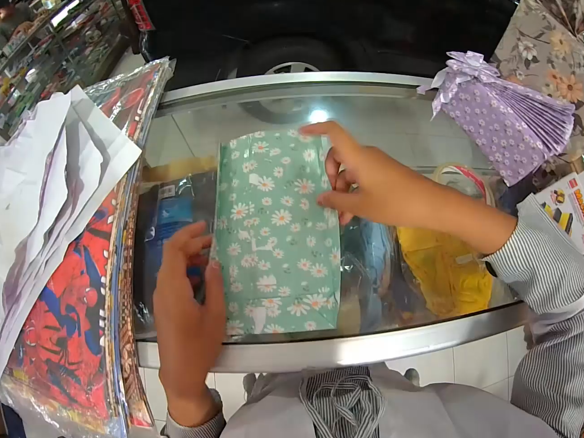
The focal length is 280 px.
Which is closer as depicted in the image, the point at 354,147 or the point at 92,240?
the point at 354,147

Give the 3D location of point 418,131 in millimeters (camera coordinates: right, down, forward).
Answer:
(927, -659, 1831)

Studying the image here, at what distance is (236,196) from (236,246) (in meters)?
0.055

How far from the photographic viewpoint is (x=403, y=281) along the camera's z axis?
0.420m

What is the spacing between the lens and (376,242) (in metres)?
0.437

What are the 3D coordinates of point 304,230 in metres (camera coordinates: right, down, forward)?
(0.011, 0.011, 0.263)

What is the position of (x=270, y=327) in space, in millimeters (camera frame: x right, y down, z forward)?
(-19, 97, 236)

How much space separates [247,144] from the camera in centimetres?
30.1

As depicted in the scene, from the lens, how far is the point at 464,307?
1.223 feet

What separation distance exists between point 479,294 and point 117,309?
1.728 feet

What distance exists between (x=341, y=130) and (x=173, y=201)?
34.6 cm

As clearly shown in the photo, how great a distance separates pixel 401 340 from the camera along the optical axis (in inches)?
9.34

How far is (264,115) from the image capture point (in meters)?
1.503

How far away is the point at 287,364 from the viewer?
233 mm

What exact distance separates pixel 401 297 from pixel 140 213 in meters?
0.478

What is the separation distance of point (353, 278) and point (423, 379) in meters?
1.222

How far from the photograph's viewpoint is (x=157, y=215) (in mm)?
457

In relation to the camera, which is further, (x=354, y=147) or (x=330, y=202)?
(x=330, y=202)

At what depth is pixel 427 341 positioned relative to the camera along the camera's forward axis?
0.773ft

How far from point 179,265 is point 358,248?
0.294 metres

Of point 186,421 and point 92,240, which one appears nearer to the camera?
point 186,421
